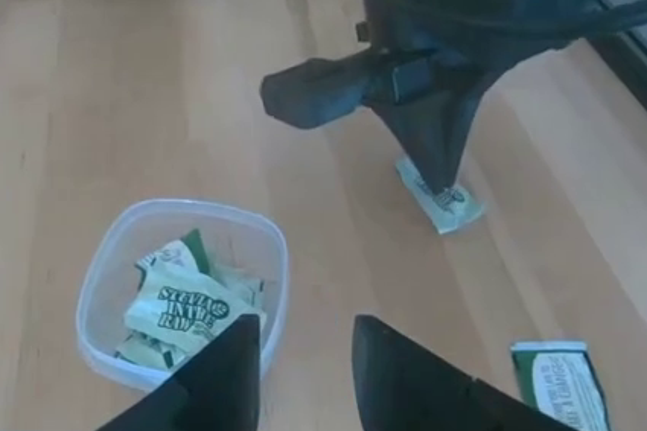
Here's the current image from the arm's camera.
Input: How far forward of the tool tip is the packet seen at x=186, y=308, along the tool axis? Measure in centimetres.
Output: Approximately 10.2 cm.
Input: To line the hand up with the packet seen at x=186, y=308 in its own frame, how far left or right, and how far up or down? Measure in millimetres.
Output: Left by 44 mm / down by 38 mm.
